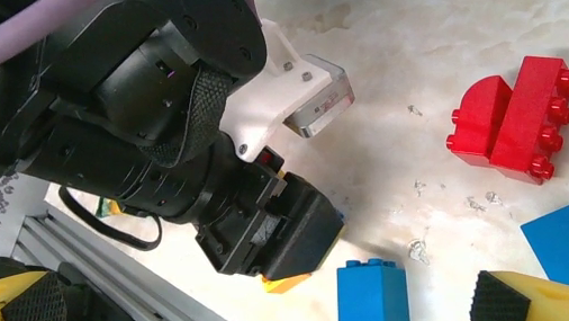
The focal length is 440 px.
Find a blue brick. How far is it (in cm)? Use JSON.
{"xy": [372, 299], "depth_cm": 25.7}
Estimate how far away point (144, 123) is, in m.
0.171
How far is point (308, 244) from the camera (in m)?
0.261
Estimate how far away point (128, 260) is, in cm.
50.9
